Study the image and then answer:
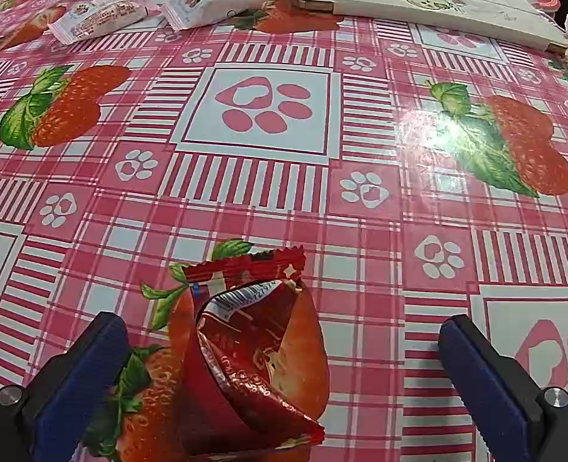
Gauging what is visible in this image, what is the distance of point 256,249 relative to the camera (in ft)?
0.434

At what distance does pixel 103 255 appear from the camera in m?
0.130

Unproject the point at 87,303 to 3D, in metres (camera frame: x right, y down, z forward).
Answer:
(-0.070, 0.027, 0.119)

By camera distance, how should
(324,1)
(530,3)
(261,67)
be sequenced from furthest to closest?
(530,3) > (324,1) > (261,67)

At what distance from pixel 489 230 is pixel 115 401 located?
0.498ft

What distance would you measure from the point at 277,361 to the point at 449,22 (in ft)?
0.869

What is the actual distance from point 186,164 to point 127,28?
6.55 inches

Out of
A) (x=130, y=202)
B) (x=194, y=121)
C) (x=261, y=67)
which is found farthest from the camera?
(x=261, y=67)

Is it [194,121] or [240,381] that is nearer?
[240,381]

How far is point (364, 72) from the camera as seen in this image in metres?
0.194

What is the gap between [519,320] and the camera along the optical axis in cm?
11.5

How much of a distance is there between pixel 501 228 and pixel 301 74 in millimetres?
130

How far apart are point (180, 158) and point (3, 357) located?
11.3 cm

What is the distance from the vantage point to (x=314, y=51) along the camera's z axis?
20.6cm

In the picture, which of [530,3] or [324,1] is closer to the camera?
[324,1]

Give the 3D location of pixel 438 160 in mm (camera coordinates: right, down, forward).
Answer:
(70, -31, 157)

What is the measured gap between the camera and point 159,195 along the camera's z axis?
14.5 centimetres

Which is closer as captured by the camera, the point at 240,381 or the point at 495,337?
the point at 240,381

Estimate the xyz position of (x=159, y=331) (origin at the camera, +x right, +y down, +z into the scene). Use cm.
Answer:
(-4.1, 3.3, 11.5)

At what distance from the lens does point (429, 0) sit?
24.1 cm

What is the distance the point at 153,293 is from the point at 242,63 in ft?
0.461

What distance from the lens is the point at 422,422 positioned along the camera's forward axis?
99mm

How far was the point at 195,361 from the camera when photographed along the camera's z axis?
8.3 centimetres
